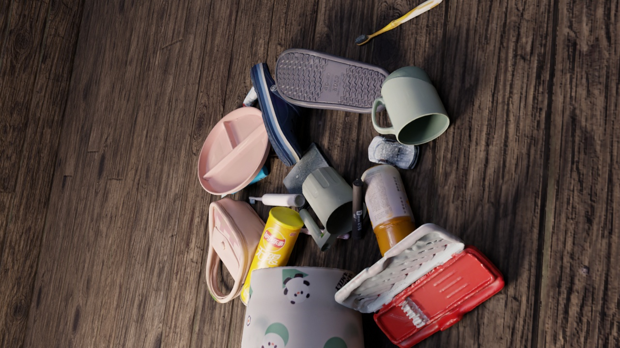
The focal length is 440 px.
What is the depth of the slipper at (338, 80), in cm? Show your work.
Edge pixels: (275, 70), (380, 95)
Physical size across the line of sight ~ 21.1 cm
Apparent size = sqrt((380 - 275)**2 + (95 - 70)**2) = 108 px
Distance = focal length * physical size / apparent size = 440 * 21.1 / 108 = 86.0 cm
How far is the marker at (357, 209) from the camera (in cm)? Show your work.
Edge pixels: (357, 178), (357, 240)
Physical size across the line of sight ~ 10.4 cm
Apparent size = 240 - 178 = 62 px
Distance = focal length * physical size / apparent size = 440 * 10.4 / 62 = 73.8 cm
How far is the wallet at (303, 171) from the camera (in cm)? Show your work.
Edge pixels: (323, 152), (287, 190)
Physical size across the line of sight ~ 10.9 cm
Apparent size = sqrt((323 - 287)**2 + (190 - 152)**2) = 52 px
Distance = focal length * physical size / apparent size = 440 * 10.9 / 52 = 92.2 cm
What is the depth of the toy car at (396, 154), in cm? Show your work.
Edge pixels: (368, 147), (417, 159)
Physical size across the line of sight ~ 8.8 cm
Apparent size = sqrt((417 - 368)**2 + (159 - 147)**2) = 50 px
Distance = focal length * physical size / apparent size = 440 * 8.8 / 50 = 77.4 cm
